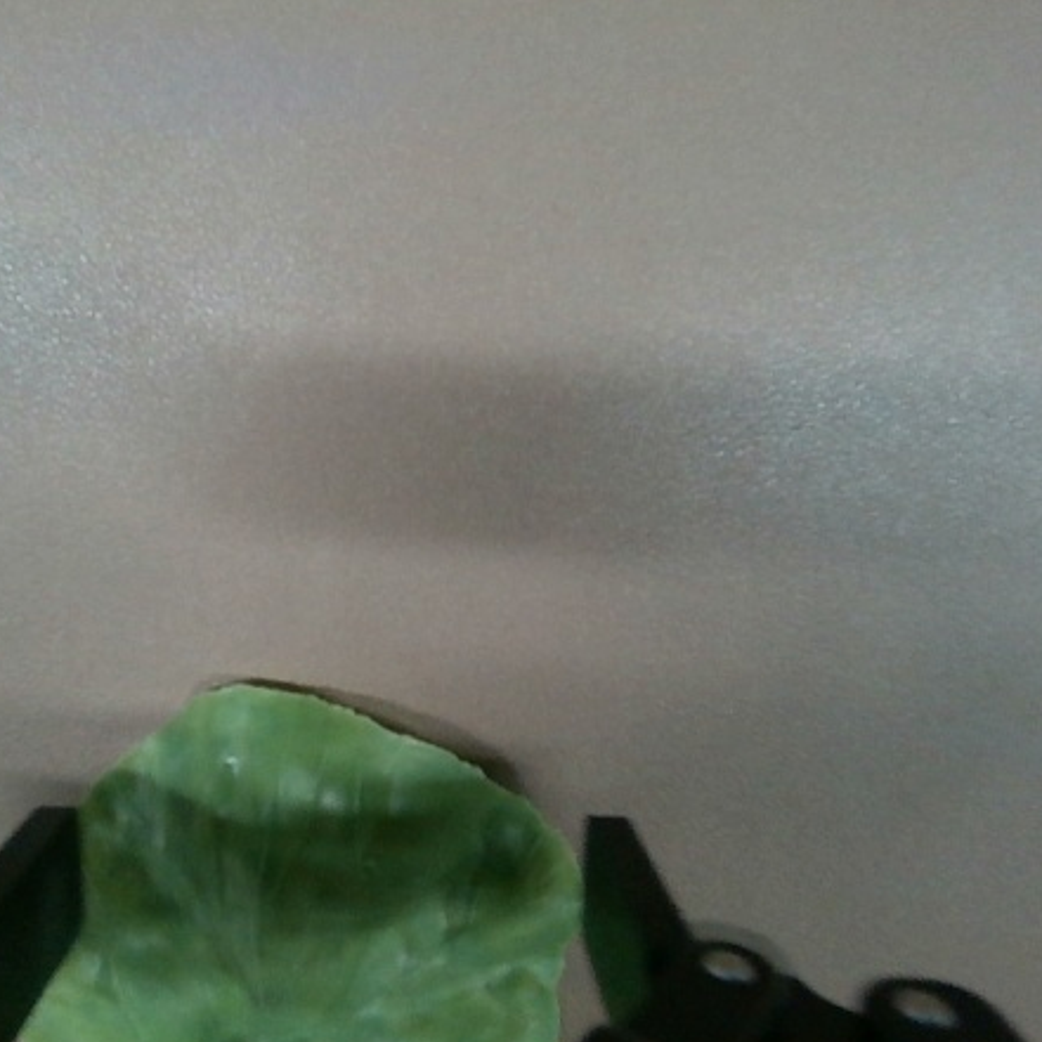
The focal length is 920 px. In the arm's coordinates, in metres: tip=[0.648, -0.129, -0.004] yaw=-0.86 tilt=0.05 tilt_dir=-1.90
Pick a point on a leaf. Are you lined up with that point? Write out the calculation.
Leaf: at (313, 908)
Going straight down, the gripper lands at: (332, 864)
Error right in the image ≈ -0.003 m
Error up in the image ≈ 0.000 m
Image right, in the arm's axes = (cos(yaw), sin(yaw)) = (cos(-0.86), sin(-0.86)) = (0.652, -0.758)
Image up, in the arm's axes = (-sin(yaw), cos(yaw)) = (0.758, 0.652)
Move = error right × image right + error up × image up = -0.003 × (0.652, -0.758) + 0.000 × (0.758, 0.652) = (-0.002, 0.002) m
Goal = tip + move = (0.648, -0.129) + (-0.002, 0.002) = (0.646, -0.127) m
Distance to move = √((-0.002)² + 0.002²) = 0.003 m
Lined up (within 0.02 m)? 0.003 < 0.02, so yes
